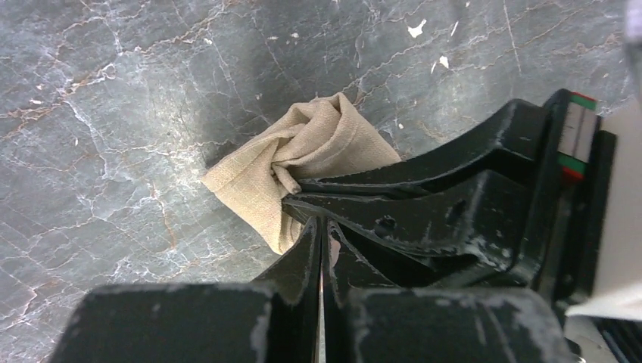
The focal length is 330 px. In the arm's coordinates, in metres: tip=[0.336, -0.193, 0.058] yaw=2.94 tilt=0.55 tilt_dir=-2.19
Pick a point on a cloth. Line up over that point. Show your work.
Cloth: pixel (322, 141)
Going straight down, the gripper lands at: (302, 185)
Error right in the image ≈ 0.006 m
Error up in the image ≈ 0.033 m
Image right, in the arm's axes = (cos(yaw), sin(yaw)) = (cos(2.94), sin(2.94)) = (-0.980, 0.200)
Image up, in the arm's axes = (-sin(yaw), cos(yaw)) = (-0.200, -0.980)
Move = error right × image right + error up × image up = 0.006 × (-0.980, 0.200) + 0.033 × (-0.200, -0.980) = (-0.012, -0.031) m
New position = tip + move = (0.336, -0.193) + (-0.012, -0.031) = (0.324, -0.224) m
Distance to move = √((-0.012)² + (-0.031)²) = 0.033 m
Lined up before the move (within 0.02 m)? 0.033 ≥ 0.02, so no
